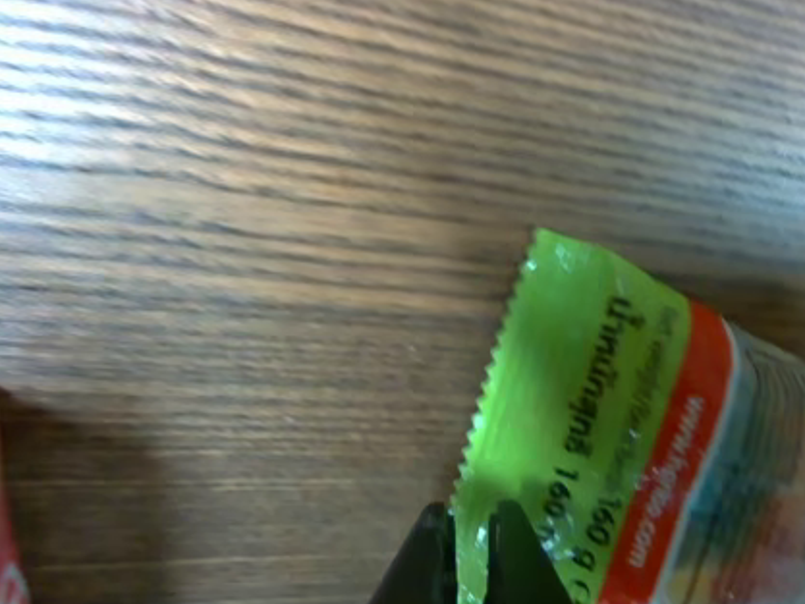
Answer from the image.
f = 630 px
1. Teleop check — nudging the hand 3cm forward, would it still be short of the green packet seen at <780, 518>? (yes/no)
no
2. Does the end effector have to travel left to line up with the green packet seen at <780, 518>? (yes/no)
no
